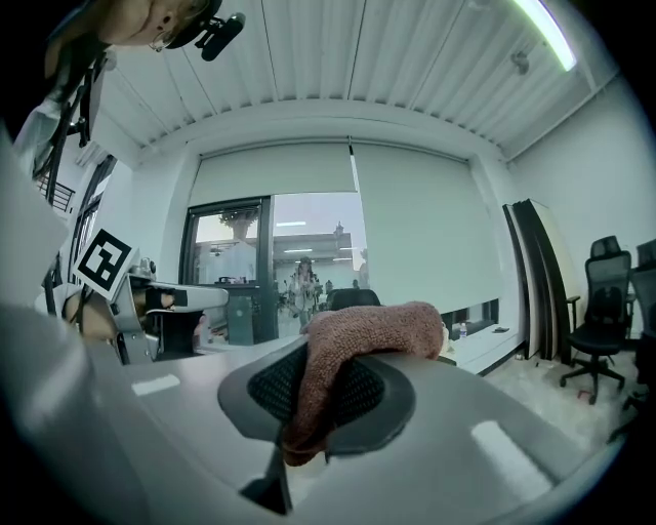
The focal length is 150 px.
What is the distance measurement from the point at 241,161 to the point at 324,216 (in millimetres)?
1119

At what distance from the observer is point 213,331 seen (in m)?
1.277

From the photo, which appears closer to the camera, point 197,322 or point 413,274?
point 197,322

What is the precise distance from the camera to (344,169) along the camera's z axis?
1.407 m

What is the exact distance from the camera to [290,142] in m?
1.426

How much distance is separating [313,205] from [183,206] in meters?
1.386

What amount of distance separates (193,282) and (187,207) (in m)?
0.804

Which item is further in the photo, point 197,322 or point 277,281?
point 277,281

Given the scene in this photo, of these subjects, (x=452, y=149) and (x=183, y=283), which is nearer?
(x=183, y=283)

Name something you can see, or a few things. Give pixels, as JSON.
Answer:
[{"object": "cloth", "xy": [373, 329]}]

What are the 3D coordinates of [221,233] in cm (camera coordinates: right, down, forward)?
(-101.8, -24.7, 135.5)

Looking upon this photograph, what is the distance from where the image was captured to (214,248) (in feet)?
4.372

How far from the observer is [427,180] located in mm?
1428

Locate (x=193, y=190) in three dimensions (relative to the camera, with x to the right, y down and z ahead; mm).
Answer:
(-1454, -751, 1318)

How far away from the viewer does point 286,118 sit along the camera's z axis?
1223mm

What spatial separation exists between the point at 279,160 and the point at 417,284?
70.09 inches

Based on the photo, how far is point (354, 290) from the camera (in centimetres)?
111.1

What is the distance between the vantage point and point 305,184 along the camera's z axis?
4.454 ft
